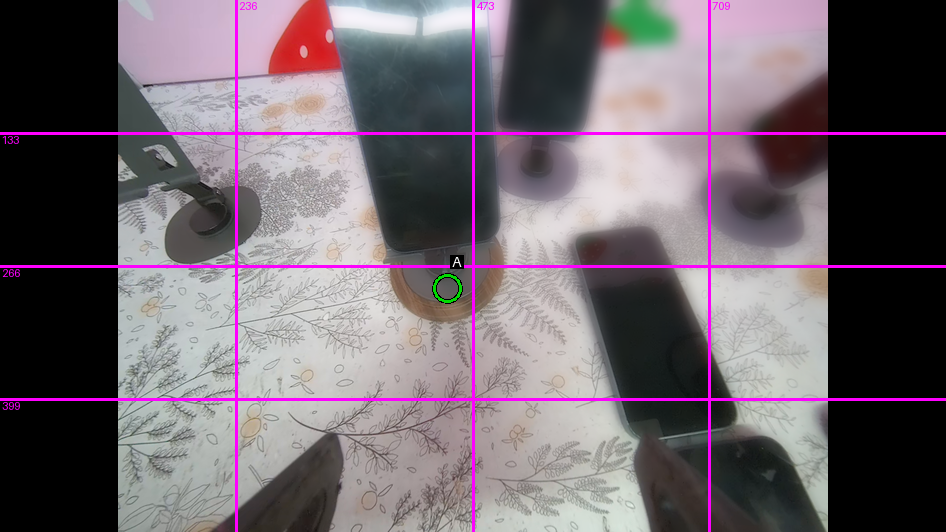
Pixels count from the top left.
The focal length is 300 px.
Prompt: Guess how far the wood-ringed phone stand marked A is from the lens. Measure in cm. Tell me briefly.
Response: The depth is 23.0 cm.

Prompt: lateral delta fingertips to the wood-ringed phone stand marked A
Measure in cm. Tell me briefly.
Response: Probably 3.0 cm left.

